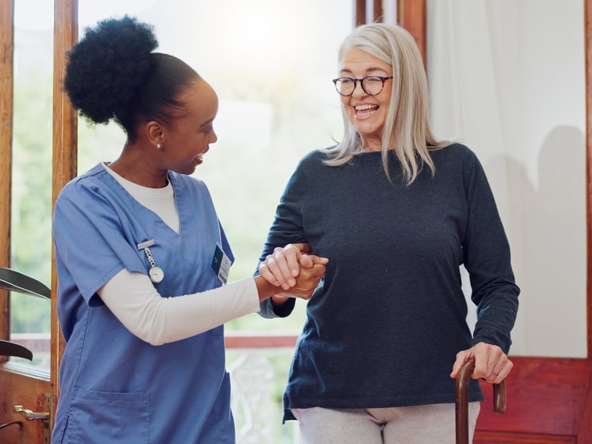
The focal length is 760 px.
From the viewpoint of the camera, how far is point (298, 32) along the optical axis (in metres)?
7.02

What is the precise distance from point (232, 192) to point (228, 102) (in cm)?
196

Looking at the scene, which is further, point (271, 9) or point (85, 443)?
point (271, 9)

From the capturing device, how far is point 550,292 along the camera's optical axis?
2.53 m

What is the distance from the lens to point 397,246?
1.63 m

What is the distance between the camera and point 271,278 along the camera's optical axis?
4.96 feet

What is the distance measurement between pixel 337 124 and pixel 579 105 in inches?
186

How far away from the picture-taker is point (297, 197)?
70.3 inches

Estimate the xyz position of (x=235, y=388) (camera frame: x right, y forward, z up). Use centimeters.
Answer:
(-32, 411, -90)

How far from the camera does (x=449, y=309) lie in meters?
1.64

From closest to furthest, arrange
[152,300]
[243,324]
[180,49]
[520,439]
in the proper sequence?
[152,300] < [520,439] < [180,49] < [243,324]

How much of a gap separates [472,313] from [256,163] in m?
5.46

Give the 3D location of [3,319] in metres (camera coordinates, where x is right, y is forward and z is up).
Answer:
(-1.05, 2.75, -0.35)

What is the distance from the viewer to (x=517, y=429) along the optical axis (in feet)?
7.95

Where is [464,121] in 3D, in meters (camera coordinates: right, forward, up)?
(0.57, 2.60, 0.34)

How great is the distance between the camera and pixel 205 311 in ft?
4.55

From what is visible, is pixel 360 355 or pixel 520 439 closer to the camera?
pixel 360 355

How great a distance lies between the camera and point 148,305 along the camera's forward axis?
4.49ft

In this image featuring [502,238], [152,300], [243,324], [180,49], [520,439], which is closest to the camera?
[152,300]

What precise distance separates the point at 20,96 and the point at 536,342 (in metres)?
1.96

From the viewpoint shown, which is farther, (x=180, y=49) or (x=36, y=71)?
(x=180, y=49)

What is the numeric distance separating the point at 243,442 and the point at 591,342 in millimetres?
2161

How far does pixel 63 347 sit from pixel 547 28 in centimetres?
185
